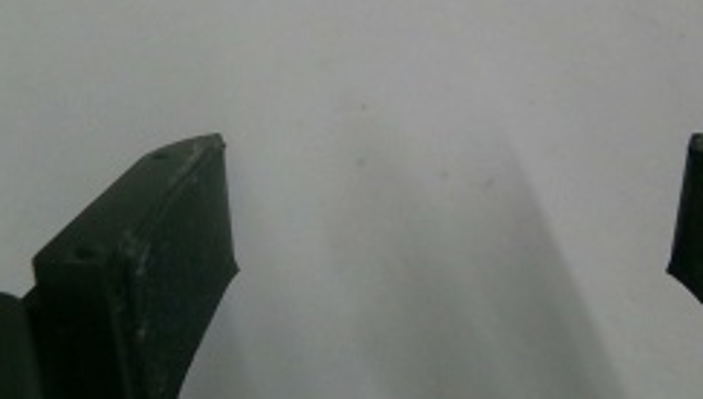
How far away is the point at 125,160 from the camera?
0.145m

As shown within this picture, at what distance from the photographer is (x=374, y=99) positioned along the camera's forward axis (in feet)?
0.481

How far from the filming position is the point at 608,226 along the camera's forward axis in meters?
0.136

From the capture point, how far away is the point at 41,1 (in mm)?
158

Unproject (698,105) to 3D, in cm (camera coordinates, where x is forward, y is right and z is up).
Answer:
(14.3, 8.4, 2.3)

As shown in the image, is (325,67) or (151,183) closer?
(151,183)

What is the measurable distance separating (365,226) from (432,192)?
17 millimetres

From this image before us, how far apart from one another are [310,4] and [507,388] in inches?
3.93

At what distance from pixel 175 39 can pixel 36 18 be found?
0.034m

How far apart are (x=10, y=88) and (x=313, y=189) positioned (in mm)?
75

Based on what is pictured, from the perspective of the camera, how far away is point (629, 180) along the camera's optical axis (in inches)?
5.46

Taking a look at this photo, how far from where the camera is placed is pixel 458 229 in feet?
0.451

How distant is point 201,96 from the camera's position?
0.489 feet

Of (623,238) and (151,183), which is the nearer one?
(151,183)

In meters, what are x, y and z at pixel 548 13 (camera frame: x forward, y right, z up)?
(0.151, 0.050, 0.047)

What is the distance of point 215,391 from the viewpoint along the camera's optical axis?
131 mm

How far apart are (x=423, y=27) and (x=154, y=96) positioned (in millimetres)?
66

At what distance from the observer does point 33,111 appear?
0.150 metres

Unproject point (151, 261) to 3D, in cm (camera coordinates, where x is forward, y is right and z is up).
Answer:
(7.4, -2.2, -0.7)

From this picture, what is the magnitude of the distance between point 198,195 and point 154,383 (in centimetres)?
2.5

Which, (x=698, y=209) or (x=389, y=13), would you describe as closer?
(x=698, y=209)
